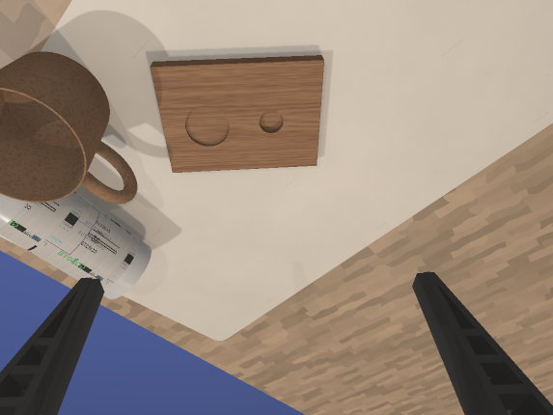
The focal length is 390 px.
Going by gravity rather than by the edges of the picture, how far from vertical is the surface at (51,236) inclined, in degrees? about 67 deg
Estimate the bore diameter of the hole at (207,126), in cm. about 3.4 centimetres
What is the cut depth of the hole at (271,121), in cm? about 0.5 centimetres
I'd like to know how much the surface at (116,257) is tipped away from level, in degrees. about 52 deg
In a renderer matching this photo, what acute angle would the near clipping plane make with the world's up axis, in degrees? about 52 deg
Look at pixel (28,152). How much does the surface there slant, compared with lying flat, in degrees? about 87 deg
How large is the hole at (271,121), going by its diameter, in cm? about 1.9 centimetres
